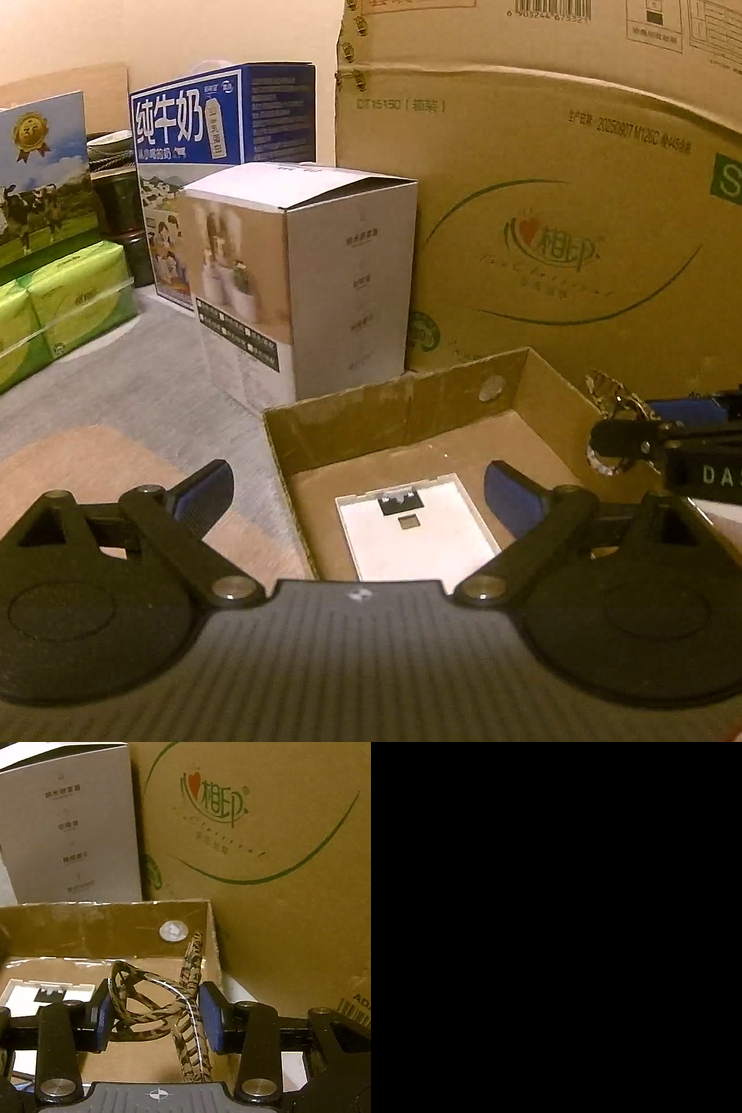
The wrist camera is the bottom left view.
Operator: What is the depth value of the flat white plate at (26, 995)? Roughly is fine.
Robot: 27 cm
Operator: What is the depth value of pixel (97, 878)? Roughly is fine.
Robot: 33 cm
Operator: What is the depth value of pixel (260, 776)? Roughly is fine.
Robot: 18 cm
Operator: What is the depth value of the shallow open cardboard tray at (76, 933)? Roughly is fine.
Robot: 29 cm
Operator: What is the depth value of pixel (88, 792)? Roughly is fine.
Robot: 27 cm
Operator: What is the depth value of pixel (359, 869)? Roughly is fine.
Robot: 15 cm
